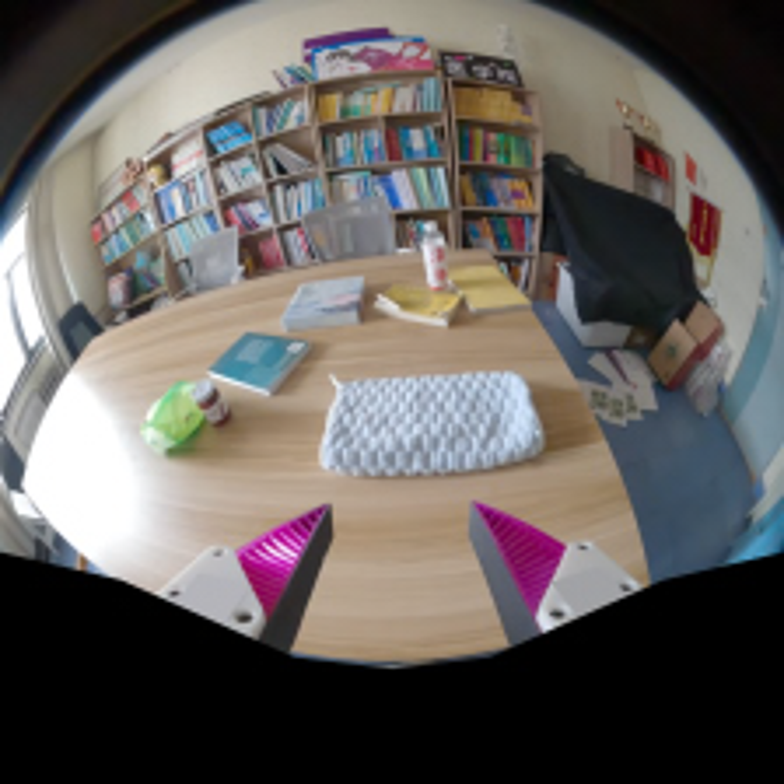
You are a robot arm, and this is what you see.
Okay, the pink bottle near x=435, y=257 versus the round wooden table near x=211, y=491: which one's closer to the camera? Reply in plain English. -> From the camera's viewpoint, the closer of the pink bottle near x=435, y=257 and the round wooden table near x=211, y=491 is the round wooden table.
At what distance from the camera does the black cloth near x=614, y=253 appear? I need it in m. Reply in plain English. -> Along the camera's viewing axis, the black cloth near x=614, y=253 is 1.365 m out.
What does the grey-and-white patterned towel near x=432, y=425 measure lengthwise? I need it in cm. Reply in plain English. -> The real-world length of the grey-and-white patterned towel near x=432, y=425 comes to approximately 34.5 cm.
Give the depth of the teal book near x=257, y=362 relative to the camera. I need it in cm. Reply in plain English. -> The camera is separated from the teal book near x=257, y=362 by 69.2 cm.
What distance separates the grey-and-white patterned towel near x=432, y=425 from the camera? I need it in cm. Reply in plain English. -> In this image, the depth of the grey-and-white patterned towel near x=432, y=425 is roughly 48.1 cm.
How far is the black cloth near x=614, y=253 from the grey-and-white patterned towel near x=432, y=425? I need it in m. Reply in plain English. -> The distance of the black cloth near x=614, y=253 from the grey-and-white patterned towel near x=432, y=425 is about 1.823 m.
